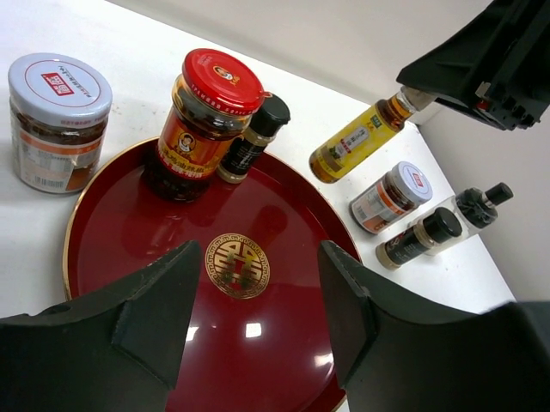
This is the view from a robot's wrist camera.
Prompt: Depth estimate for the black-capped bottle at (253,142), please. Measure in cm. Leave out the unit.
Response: 34

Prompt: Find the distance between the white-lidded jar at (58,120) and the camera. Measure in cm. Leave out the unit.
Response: 22

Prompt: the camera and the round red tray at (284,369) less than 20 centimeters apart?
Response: no

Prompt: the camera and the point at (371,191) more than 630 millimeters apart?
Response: no

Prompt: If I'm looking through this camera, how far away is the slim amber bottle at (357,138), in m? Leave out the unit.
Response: 0.34

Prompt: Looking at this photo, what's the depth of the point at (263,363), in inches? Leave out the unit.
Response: 11

